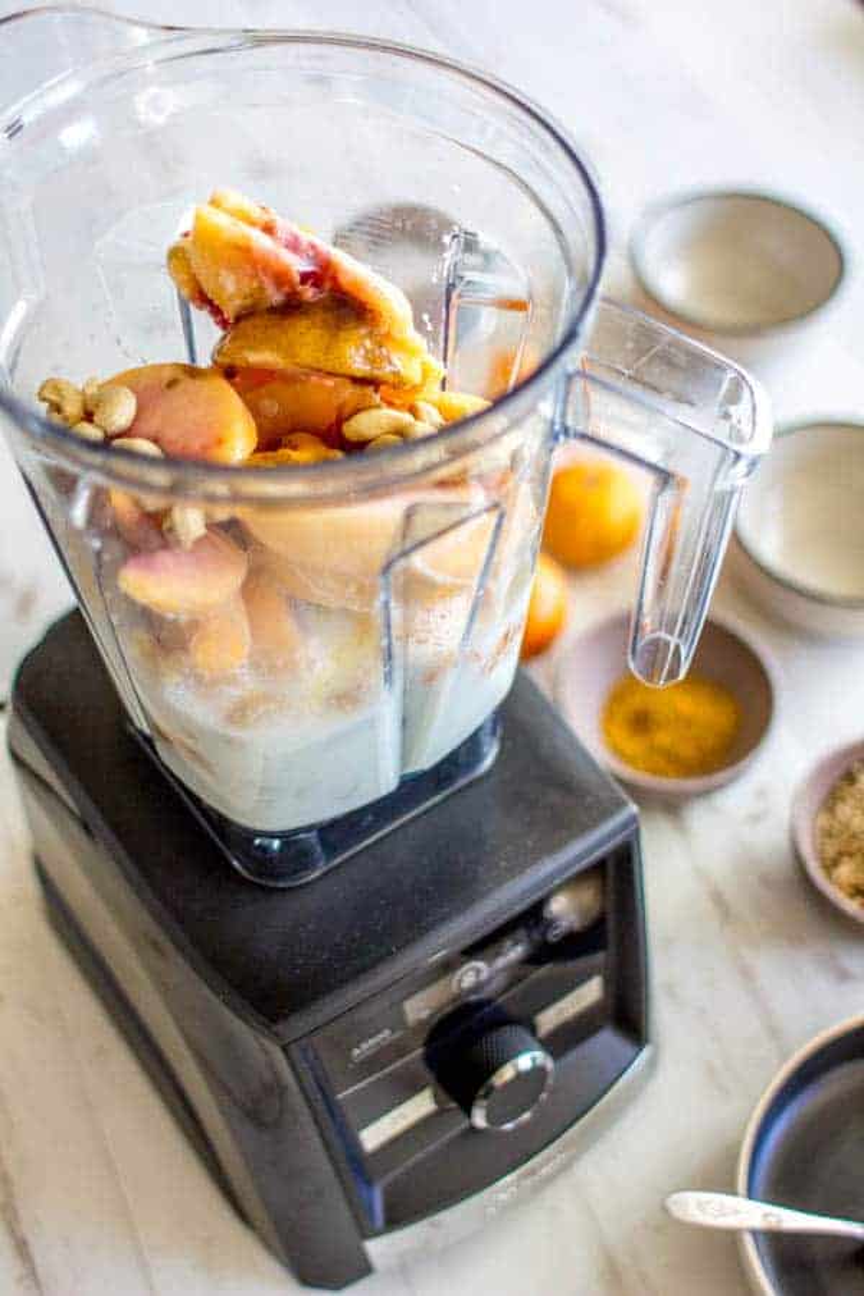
(1) Judging by the image, how wide do you think the orange fruit at (591, 513) is?
Solution: 4.9 cm
(2) Tell me the width of the white ceramic bowl at (738, 268) in the real world.
Solution: 10.4 cm
(3) I'm curious how wide the bowl of ground spice at (668, 716) is.
Solution: 9.2 cm
